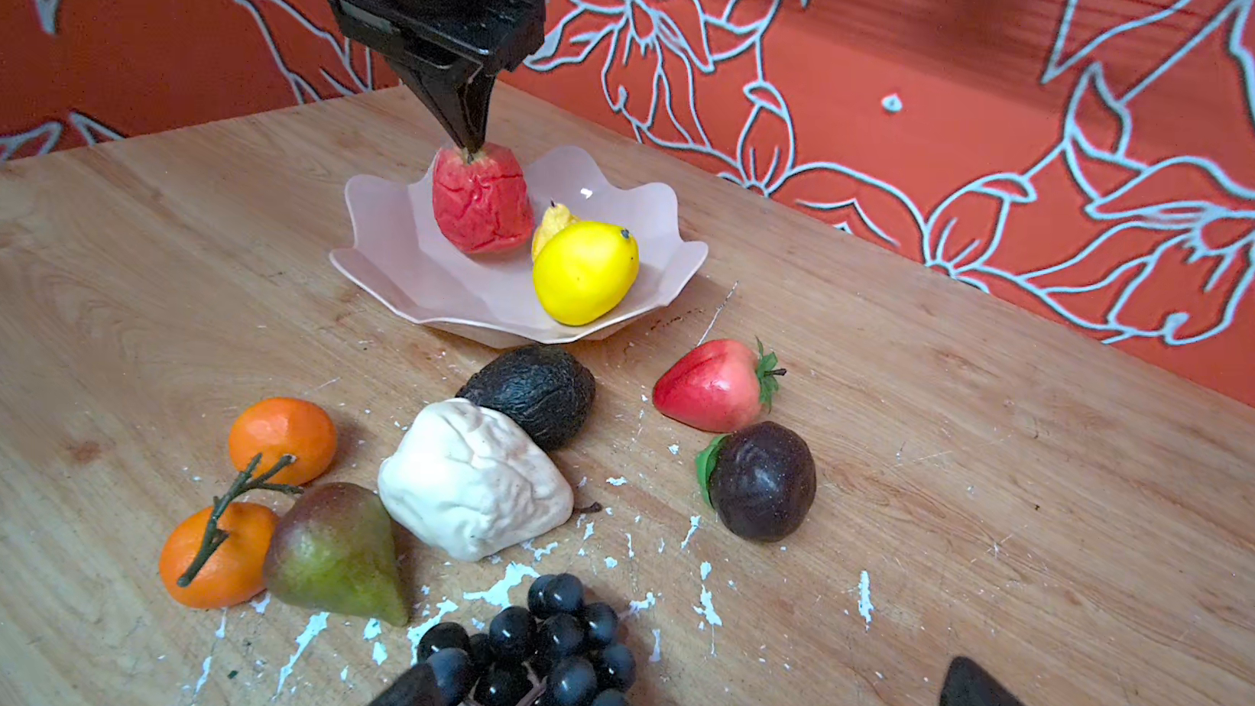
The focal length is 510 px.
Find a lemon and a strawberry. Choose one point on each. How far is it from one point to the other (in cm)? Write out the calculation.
Lemon: pixel (584, 270), depth ≈ 35.9 cm
Strawberry: pixel (717, 389), depth ≈ 32.6 cm
Gap across the image ≈ 12.0 cm
Depth gap = 35.9 - 32.6 = 3.3 cm
Straight-line distance = √(gap across the image² + depth gap²) = √(12.0² + 3.3²) = 12.4 cm
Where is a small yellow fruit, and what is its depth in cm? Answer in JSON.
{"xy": [559, 217], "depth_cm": 40.0}
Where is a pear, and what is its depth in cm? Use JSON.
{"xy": [329, 557], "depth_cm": 21.1}
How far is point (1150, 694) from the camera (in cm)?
28.0
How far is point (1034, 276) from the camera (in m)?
0.539
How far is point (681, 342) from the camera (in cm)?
42.0
